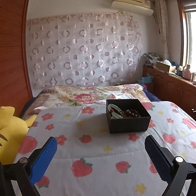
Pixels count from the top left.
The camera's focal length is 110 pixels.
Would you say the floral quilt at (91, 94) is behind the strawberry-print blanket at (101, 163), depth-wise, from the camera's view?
yes
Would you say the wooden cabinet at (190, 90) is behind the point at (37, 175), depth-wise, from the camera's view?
yes
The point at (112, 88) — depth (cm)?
145.7 centimeters
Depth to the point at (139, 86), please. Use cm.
146.8 centimeters
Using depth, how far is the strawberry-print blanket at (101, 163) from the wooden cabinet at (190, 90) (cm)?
150.4 centimeters
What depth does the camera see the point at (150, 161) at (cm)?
21.5 centimeters
